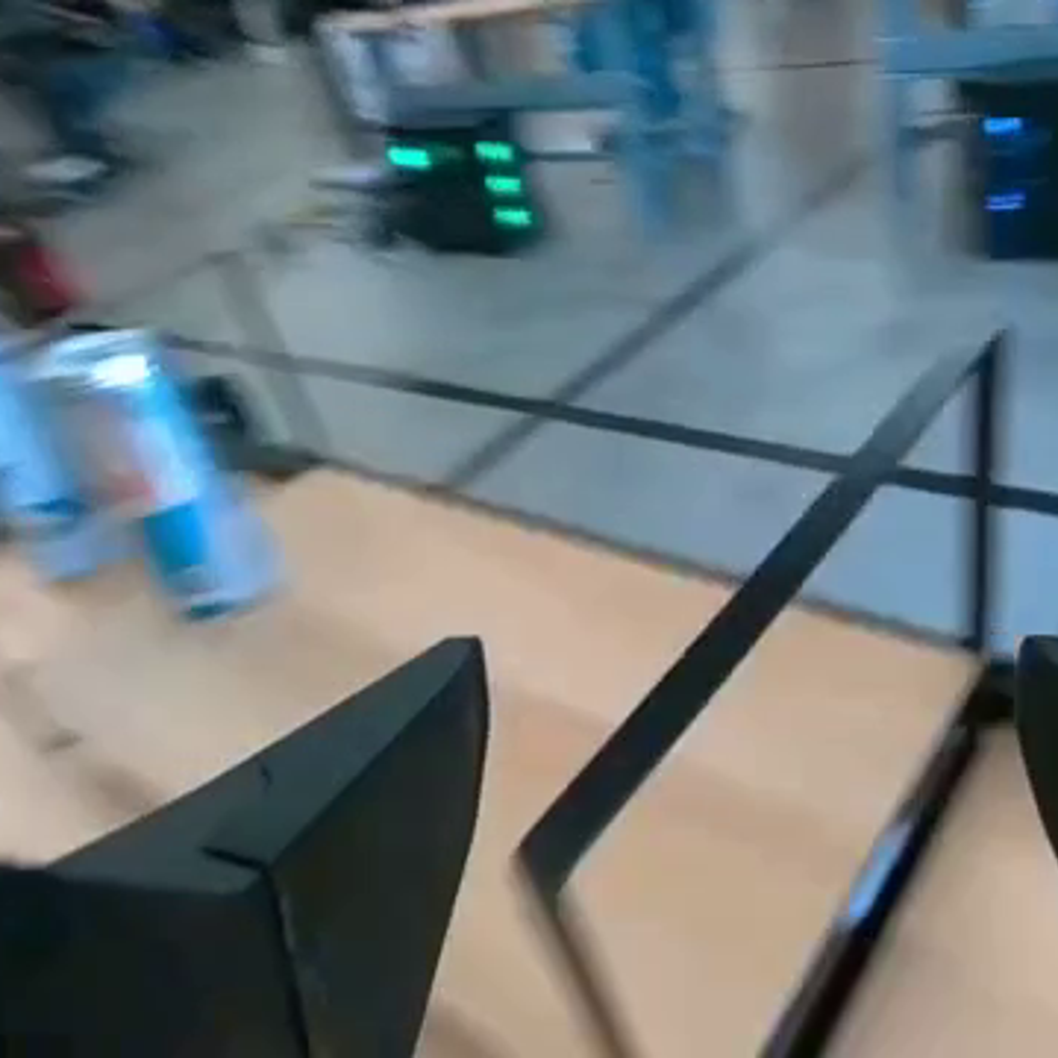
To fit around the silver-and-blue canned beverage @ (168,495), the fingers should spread 5.0 centimetres.
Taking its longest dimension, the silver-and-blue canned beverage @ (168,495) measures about 13.6 centimetres.
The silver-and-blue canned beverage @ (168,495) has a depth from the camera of 41.8 centimetres.
